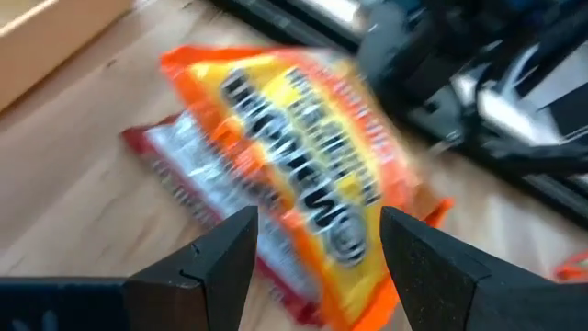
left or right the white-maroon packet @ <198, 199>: left
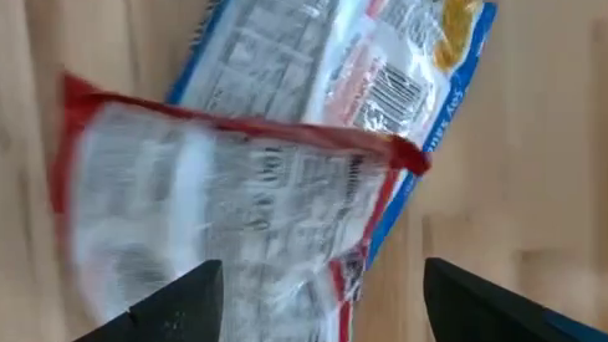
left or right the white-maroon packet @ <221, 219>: left
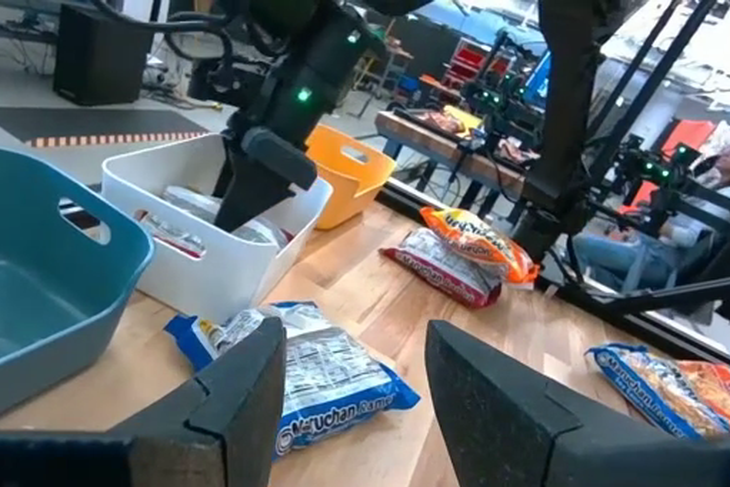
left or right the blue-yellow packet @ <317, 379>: left
